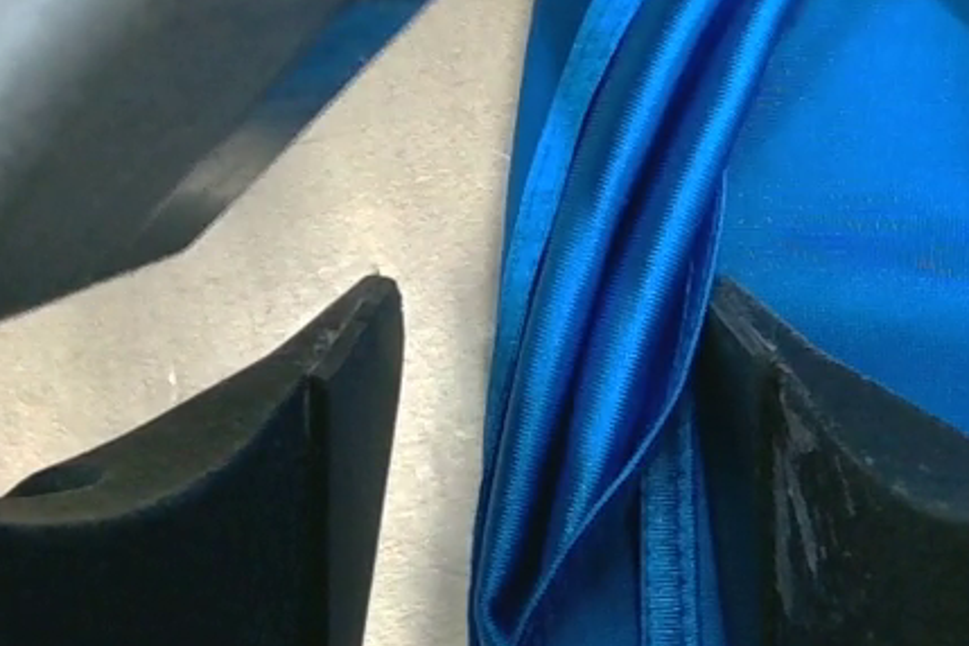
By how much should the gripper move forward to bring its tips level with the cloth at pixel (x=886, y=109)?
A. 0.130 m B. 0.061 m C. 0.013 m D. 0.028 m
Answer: D. 0.028 m
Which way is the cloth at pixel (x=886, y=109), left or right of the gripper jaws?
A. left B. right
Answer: B. right
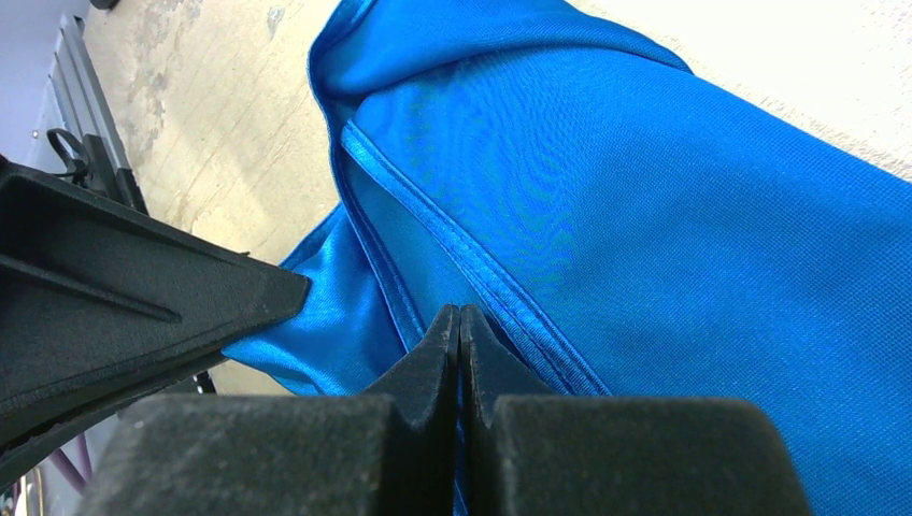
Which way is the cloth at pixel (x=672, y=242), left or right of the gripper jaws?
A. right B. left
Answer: A. right
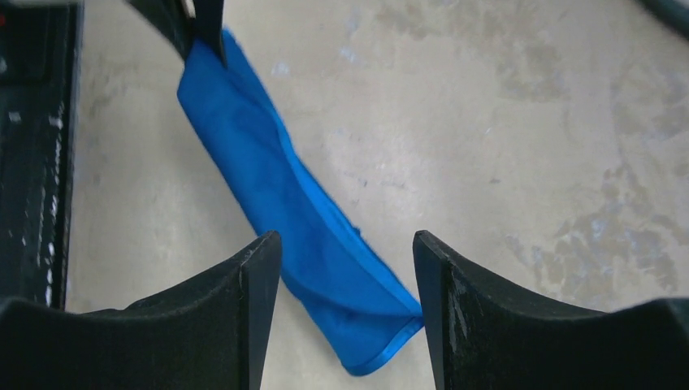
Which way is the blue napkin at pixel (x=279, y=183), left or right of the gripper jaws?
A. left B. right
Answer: A. left
